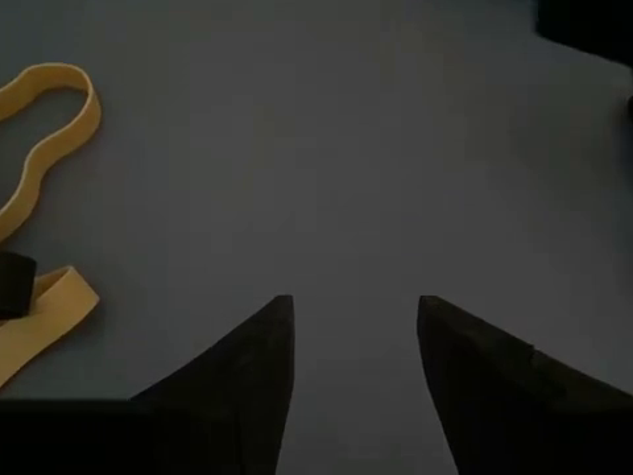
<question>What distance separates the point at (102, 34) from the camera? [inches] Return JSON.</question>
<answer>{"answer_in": 9.8}</answer>
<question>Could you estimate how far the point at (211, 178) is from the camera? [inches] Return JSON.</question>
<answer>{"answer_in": 8.2}</answer>
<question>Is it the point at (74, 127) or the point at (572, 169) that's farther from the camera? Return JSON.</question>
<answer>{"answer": "point at (572, 169)"}</answer>
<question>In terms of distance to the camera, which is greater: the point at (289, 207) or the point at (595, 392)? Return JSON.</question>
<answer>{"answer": "point at (289, 207)"}</answer>
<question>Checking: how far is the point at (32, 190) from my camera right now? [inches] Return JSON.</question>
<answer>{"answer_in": 7.4}</answer>
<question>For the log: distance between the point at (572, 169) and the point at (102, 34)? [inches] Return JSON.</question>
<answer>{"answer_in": 10.9}</answer>
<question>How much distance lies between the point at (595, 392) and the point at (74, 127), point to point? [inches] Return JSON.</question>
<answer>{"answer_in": 8.7}</answer>
